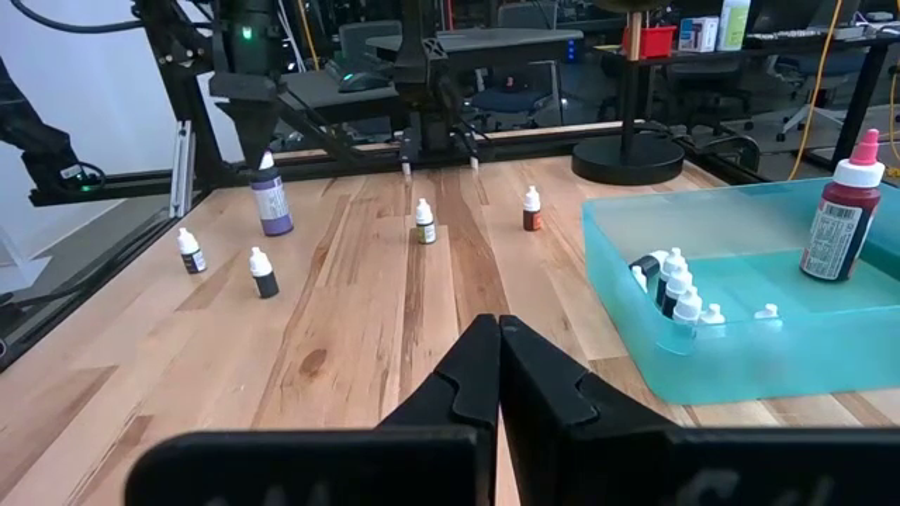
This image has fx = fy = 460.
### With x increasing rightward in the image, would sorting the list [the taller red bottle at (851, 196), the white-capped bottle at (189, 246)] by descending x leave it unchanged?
yes

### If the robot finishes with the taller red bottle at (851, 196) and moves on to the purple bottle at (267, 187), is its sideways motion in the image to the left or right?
left

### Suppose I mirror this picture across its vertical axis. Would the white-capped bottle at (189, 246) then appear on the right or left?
right

